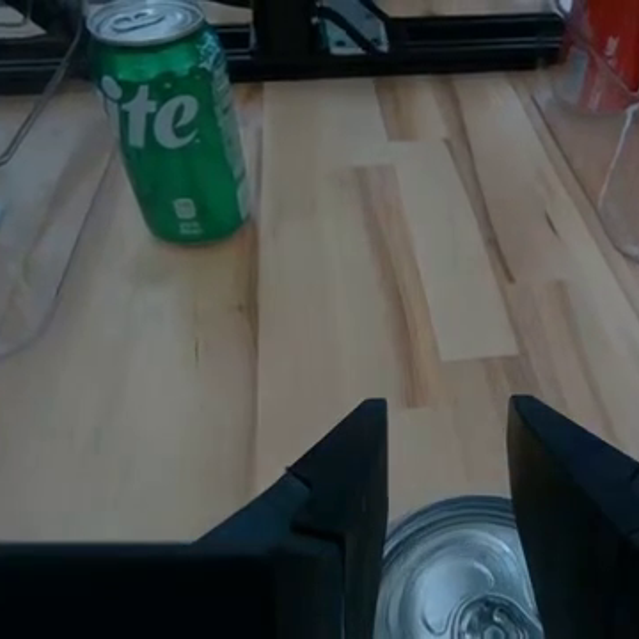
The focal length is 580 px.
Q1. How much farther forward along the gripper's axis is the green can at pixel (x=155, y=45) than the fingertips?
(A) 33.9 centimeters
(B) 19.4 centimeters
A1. B

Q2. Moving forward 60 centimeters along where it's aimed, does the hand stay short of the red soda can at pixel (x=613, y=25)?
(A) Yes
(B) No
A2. B

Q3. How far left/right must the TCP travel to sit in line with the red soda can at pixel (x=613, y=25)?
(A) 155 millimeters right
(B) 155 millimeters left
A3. A

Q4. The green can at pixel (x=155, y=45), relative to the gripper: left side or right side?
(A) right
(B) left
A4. B

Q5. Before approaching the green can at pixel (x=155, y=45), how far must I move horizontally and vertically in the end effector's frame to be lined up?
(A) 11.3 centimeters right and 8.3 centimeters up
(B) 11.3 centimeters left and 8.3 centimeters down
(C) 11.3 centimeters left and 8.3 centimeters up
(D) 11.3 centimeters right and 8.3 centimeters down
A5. C

